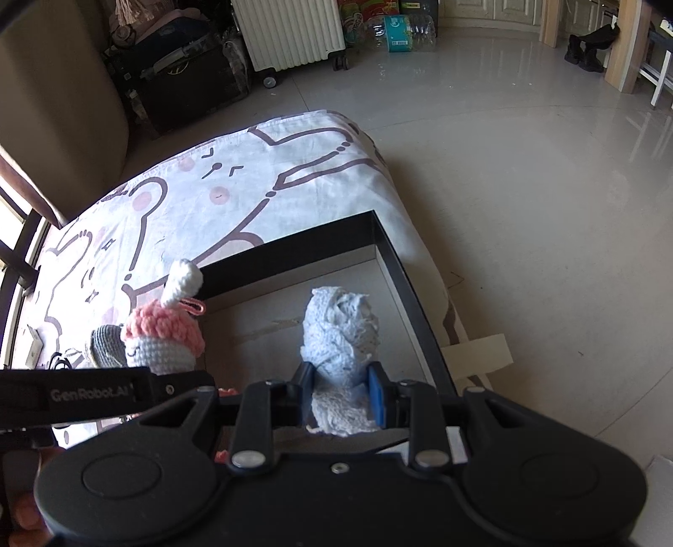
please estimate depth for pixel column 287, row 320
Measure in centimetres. Approx. 29.1 cm.
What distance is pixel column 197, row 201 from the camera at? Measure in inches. Approx. 16.1 in.
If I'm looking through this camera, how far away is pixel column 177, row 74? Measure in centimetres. Approx. 76.1 cm.
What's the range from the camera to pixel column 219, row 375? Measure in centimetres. Approx. 27.0 cm.
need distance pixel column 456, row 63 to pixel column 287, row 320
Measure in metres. Approx. 1.201 m.
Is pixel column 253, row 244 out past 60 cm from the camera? No.
